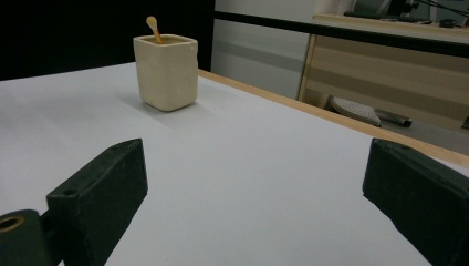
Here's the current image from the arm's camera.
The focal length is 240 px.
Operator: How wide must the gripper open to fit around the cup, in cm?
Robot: 9.7
